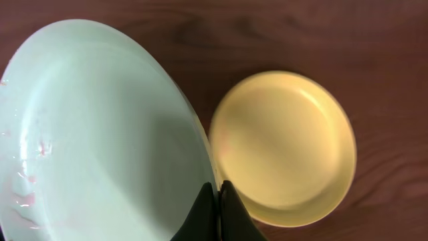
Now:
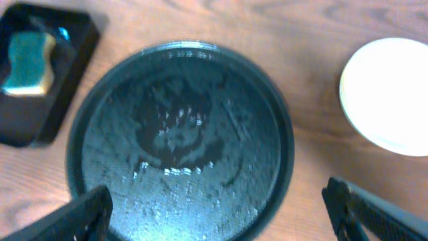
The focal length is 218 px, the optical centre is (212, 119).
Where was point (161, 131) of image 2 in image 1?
out of view
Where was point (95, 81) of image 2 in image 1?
out of view
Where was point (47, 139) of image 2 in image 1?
out of view
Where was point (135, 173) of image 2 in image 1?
out of view
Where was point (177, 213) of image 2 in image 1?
out of view
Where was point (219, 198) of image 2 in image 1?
out of view
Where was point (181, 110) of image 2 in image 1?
out of view
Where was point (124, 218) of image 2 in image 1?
out of view
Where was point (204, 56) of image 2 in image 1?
out of view
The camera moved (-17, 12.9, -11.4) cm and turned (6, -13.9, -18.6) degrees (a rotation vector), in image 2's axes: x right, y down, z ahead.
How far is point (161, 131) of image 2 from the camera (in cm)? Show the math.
Same point in image 1: out of view, so can't triangulate
Depth by eye ≈ 36.8 cm
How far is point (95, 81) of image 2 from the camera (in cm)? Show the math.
Same point in image 1: out of view, so can't triangulate
Depth by eye ≈ 40.7 cm
